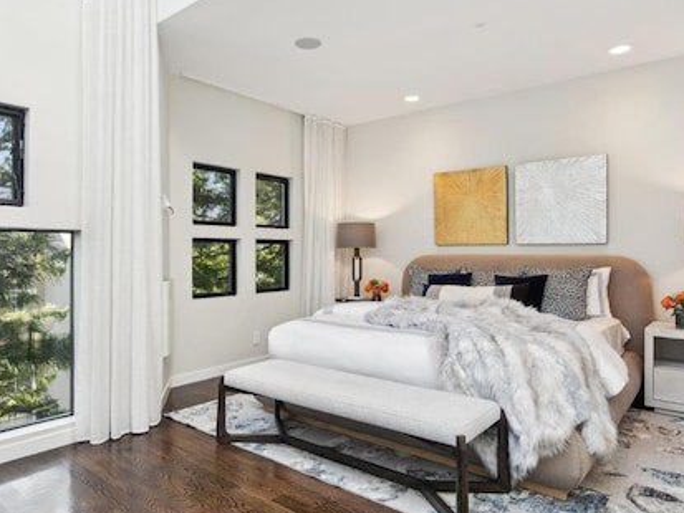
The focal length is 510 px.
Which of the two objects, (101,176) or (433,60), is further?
(433,60)

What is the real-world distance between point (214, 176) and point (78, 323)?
2.18 meters

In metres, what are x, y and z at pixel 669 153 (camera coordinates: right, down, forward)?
(2.64, -0.83, 4.26)

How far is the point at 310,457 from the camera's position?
9.62 ft

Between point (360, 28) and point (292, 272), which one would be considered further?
point (292, 272)

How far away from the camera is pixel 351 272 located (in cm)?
618

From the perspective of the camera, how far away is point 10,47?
9.52ft

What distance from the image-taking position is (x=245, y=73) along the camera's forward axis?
175 inches

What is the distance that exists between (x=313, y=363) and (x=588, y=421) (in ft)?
5.26

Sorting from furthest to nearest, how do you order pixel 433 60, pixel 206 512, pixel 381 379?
pixel 433 60
pixel 381 379
pixel 206 512

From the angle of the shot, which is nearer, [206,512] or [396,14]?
[206,512]

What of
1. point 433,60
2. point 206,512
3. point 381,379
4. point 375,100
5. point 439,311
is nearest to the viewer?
point 206,512

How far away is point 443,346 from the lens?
9.24 feet

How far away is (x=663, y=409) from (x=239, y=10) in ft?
13.5

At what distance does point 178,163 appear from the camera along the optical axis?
4.45m

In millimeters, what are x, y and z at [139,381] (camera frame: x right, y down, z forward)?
(-1365, 843, 3314)

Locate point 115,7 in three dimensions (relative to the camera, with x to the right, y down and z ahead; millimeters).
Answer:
(-1497, -1635, 3283)

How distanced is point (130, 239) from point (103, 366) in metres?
0.86

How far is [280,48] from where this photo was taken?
3.93m

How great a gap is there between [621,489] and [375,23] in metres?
3.15

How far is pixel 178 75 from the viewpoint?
446cm

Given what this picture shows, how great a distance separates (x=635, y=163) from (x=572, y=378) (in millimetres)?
2617

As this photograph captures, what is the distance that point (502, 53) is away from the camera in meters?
4.09
